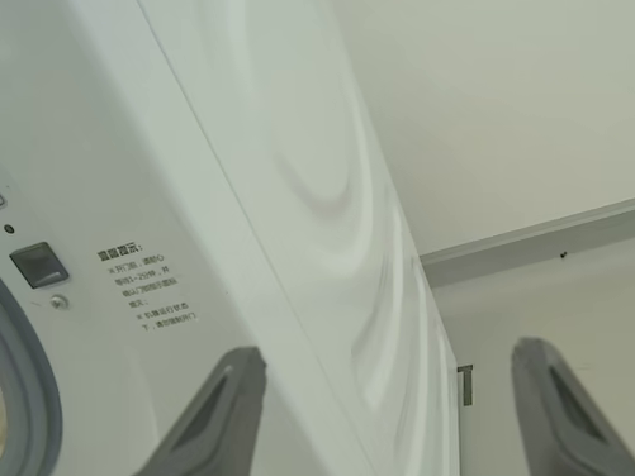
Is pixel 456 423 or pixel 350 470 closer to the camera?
pixel 350 470

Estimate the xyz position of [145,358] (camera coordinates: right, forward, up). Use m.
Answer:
(-0.086, 0.319, -0.061)

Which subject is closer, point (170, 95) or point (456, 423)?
point (170, 95)

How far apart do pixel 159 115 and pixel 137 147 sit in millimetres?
19

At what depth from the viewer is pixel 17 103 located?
0.882ft

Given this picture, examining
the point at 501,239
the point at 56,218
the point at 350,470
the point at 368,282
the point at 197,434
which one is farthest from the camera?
the point at 501,239

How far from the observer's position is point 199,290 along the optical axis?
0.967 feet

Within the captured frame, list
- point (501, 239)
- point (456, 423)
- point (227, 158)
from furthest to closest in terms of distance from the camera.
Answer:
point (501, 239) > point (456, 423) > point (227, 158)

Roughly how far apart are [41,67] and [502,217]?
2.298 feet

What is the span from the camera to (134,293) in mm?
301

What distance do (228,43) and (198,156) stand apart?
0.096m

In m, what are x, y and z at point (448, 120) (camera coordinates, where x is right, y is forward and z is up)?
(0.168, 0.806, 0.153)

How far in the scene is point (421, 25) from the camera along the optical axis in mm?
759

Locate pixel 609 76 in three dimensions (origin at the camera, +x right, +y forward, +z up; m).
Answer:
(0.363, 0.757, 0.204)

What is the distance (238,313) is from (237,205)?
57 millimetres

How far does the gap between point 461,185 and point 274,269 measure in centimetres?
55.3

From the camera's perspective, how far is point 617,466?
71mm

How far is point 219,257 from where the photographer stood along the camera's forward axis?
293 millimetres

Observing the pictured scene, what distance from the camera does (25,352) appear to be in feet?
1.181

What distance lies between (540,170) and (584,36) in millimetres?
176

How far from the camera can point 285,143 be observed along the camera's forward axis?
0.404 m

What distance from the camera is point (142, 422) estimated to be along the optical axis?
347mm

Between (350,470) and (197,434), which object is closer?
(197,434)
